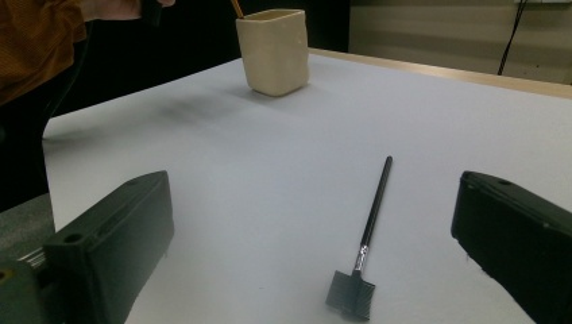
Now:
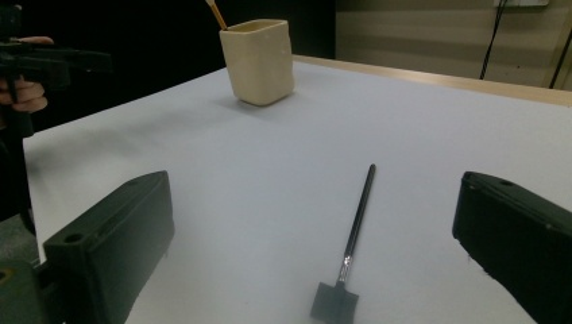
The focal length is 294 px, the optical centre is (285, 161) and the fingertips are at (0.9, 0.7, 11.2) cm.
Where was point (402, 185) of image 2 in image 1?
[419, 178]
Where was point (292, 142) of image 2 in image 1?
[306, 133]
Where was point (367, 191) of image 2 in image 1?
[383, 183]
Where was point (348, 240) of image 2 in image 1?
[364, 232]
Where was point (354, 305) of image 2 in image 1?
[370, 295]
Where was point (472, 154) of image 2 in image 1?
[490, 148]
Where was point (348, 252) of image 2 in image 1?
[365, 242]
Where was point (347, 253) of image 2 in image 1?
[363, 243]
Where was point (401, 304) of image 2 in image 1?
[418, 295]
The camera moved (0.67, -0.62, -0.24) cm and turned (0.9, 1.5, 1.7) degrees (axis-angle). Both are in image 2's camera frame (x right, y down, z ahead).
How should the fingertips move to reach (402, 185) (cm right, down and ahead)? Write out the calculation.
Same point in image 1: (419, 178)
Lens distortion: small
With the camera's turn undone = (419, 178) rotated by (-0.9, -1.5, -1.7) degrees = (410, 179)
Disparity in x = 410 - 402 = 8 px, too small to triangulate
Depth ~ 26.1 cm
Right of the camera = (x - centre x) * depth / focal length = (402 - 285) * 26.1 / 294 = 10.4 cm
Down from the camera = (y - centre y) * depth / focal length = (185 - 161) * 26.1 / 294 = 2.1 cm
From the fingertips = (right, down, depth) - fingertips = (10.4, 2.1, 26.1) - (0.9, 0.7, 11.2) = (9.5, 1.4, 14.9) cm
Is that point where the fingertips would close? no
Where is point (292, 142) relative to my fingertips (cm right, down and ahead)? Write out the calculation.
Same point in image 1: (306, 133)
Lens distortion: small
With the camera's turn undone = (306, 133) rotated by (-0.9, -1.5, -1.7) degrees = (297, 137)
Disparity in x = 297 - 292 = 5 px, too small to triangulate
Depth ~ 35.1 cm
Right of the camera = (x - centre x) * depth / focal length = (292 - 285) * 35.1 / 294 = 0.8 cm
Down from the camera = (y - centre y) * depth / focal length = (142 - 161) * 35.1 / 294 = -2.3 cm
From the fingertips = (right, down, depth) - fingertips = (0.8, -2.3, 35.1) - (0.9, 0.7, 11.2) = (-0.1, -3.0, 23.9) cm
Is that point where the fingertips would close? no
